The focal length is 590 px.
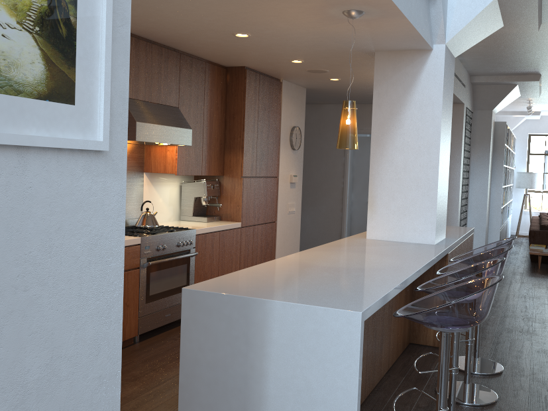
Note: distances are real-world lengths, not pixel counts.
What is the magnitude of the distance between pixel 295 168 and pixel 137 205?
97.7 inches

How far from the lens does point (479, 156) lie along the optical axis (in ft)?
31.7

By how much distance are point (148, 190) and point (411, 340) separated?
9.25 ft

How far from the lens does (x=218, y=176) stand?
6335mm

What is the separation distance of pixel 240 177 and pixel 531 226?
692cm

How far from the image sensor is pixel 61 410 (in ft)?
4.10

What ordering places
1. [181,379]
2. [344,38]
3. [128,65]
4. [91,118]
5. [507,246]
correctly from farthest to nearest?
1. [344,38]
2. [507,246]
3. [181,379]
4. [128,65]
5. [91,118]

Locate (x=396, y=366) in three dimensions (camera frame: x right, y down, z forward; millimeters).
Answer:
(925, 1211, 4416)

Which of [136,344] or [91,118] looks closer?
[91,118]

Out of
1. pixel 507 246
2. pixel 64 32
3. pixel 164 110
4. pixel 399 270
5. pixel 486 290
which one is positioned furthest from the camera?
pixel 164 110

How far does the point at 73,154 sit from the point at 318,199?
8372 millimetres

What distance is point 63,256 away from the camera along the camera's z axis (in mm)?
1227

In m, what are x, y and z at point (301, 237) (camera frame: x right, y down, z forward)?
(0.46, 0.53, 9.68)

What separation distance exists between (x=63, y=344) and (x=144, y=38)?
13.6ft

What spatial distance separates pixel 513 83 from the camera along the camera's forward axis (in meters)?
8.95

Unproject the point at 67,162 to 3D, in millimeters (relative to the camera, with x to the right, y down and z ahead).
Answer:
(-421, -89, 1218)

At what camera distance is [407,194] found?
5.01 meters

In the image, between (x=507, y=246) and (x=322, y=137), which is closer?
(x=507, y=246)

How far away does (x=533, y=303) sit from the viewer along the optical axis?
22.2 feet

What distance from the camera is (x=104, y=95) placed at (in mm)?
1276

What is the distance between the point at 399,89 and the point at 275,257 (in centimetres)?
287

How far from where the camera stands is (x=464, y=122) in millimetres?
8661

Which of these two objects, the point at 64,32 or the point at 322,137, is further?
the point at 322,137
